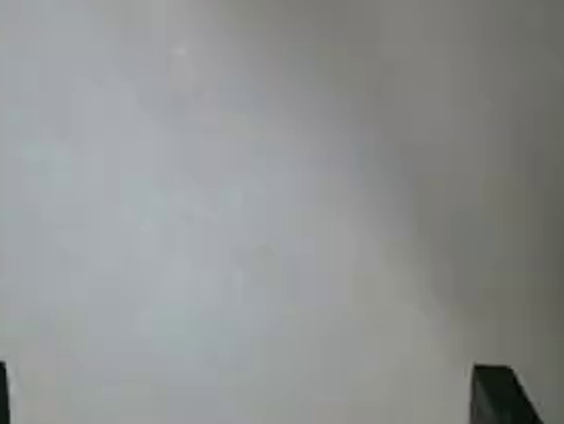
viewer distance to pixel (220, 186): 56.2 centimetres.
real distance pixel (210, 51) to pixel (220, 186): 9.6 centimetres.
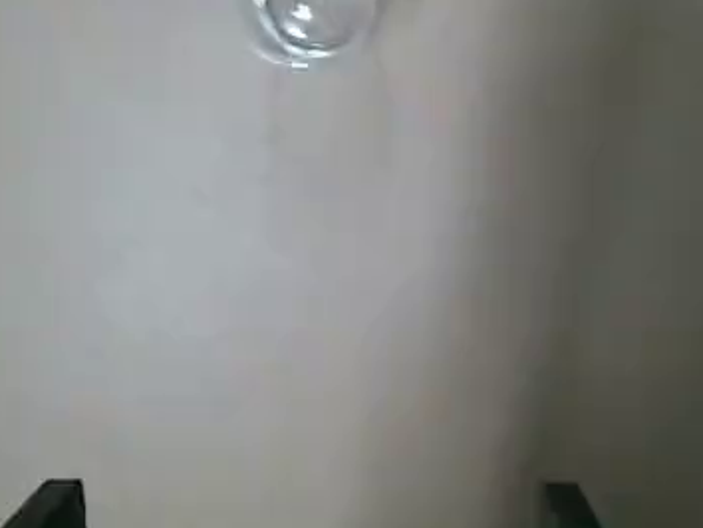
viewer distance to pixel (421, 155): 58.2 centimetres.
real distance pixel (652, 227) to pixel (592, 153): 7.5 centimetres.
